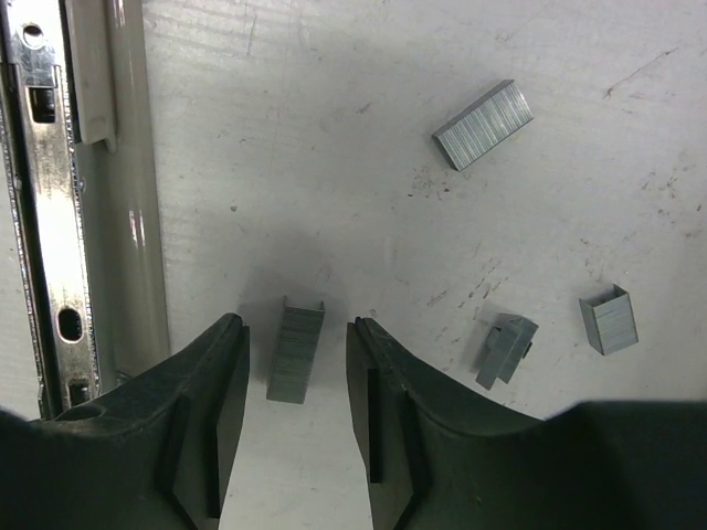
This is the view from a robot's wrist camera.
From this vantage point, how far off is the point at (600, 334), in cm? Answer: It's about 16.6 cm away.
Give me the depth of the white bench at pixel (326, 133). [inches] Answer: The depth is 5.3 in.
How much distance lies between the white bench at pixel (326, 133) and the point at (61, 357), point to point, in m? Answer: 0.093 m or so.
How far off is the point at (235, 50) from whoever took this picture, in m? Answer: Around 0.124 m.
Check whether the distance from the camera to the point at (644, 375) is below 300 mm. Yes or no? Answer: Yes
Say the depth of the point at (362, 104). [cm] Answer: That's 13.4 cm.
